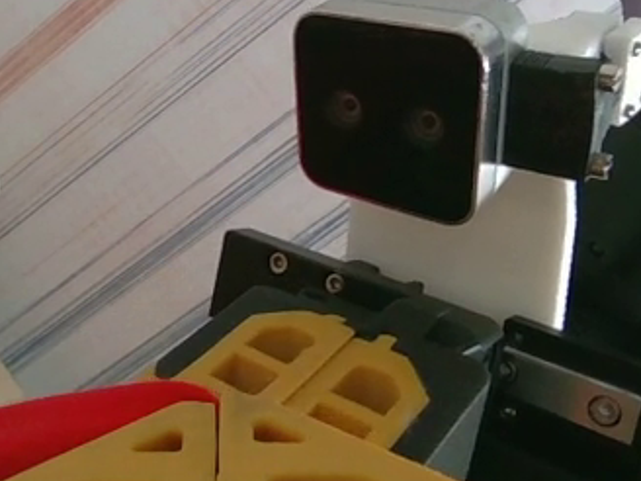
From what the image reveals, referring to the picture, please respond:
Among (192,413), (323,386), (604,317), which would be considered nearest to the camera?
(192,413)

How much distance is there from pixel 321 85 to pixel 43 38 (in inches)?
24.19

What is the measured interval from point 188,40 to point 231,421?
640 mm

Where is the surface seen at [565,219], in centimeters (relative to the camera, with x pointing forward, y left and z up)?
(16.0, -4.8, 0.5)

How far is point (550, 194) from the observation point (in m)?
0.158

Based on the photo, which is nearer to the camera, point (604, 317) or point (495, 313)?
point (495, 313)

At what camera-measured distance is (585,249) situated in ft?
0.732

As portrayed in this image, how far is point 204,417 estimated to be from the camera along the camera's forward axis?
86mm

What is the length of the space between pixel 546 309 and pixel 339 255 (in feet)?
1.831

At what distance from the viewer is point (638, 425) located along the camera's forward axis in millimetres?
159

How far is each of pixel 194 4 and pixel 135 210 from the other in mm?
202

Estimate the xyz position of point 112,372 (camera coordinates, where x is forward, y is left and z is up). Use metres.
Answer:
(0.755, 0.207, -0.131)

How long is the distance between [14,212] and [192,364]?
2.120ft

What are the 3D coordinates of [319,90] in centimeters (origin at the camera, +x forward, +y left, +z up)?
(14.9, 0.0, 2.9)

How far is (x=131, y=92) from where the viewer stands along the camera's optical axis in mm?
693

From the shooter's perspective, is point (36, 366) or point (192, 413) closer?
point (192, 413)

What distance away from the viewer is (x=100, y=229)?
0.723 m

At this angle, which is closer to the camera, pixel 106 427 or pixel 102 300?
pixel 106 427

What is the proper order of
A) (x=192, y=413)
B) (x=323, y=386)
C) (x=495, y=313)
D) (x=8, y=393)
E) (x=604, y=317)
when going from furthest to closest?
(x=8, y=393) → (x=604, y=317) → (x=495, y=313) → (x=323, y=386) → (x=192, y=413)

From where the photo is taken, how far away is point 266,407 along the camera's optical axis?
0.291ft

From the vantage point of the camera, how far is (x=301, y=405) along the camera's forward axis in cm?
13.2

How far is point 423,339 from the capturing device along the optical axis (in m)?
0.152

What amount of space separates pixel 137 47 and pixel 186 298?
0.799ft
